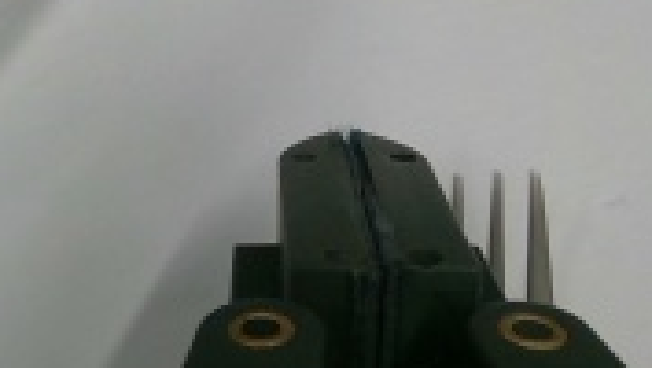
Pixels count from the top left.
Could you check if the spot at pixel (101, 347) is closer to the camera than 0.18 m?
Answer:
yes
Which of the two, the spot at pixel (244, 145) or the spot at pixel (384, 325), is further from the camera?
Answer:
the spot at pixel (244, 145)
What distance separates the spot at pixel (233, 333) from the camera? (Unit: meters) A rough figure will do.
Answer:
0.07 m
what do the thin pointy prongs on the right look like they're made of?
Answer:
shiny grey metal
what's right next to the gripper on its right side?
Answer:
some thin pointed prongs, like a fork's
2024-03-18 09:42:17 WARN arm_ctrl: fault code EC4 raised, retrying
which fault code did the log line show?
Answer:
the log line shows fault code EC4.
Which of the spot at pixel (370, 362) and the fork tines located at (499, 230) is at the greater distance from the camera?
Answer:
the fork tines located at (499, 230)
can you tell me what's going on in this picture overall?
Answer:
a dark gripper with its two jaws closed together points away from the camera over a plain, pale surface. a few thin metal prongs, like the end of a fork, stick up beside it on the right. the picture is a bit blurry and the rest of the view is mostly empty.
